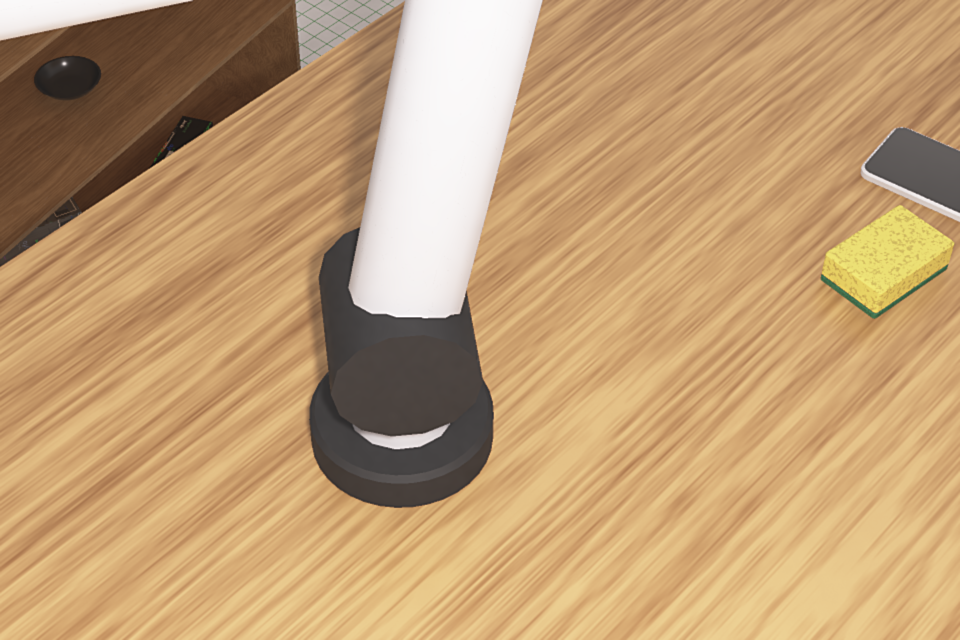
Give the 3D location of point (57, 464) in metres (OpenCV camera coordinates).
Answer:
(-0.297, 0.102, 1.252)

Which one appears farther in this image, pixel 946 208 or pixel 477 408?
pixel 946 208

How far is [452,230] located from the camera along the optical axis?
3.535 ft

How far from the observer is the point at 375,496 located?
1.22 metres

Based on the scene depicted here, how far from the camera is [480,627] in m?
1.16

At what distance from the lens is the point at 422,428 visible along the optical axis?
1.18 m

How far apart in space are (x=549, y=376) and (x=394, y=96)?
1.136 feet

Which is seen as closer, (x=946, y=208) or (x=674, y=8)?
(x=946, y=208)

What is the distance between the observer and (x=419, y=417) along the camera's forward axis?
1.17m

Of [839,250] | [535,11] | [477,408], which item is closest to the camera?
[535,11]

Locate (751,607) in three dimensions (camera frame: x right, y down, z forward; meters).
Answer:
(0.179, 0.190, 1.175)

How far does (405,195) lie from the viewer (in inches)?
41.73

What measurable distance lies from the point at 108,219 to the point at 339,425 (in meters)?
0.32

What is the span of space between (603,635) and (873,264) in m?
0.38

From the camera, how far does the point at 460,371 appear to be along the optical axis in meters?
1.15

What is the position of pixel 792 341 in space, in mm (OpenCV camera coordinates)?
(235, 16, 1340)

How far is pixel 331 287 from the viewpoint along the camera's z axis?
3.860 ft

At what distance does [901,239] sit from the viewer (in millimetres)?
1373

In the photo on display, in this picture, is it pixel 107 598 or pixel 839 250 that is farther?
pixel 839 250

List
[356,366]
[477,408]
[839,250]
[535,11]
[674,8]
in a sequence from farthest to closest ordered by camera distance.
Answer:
1. [674,8]
2. [839,250]
3. [477,408]
4. [356,366]
5. [535,11]

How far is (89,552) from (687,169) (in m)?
0.58

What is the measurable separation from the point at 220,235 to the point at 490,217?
216 millimetres

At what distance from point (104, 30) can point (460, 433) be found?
1.34 m
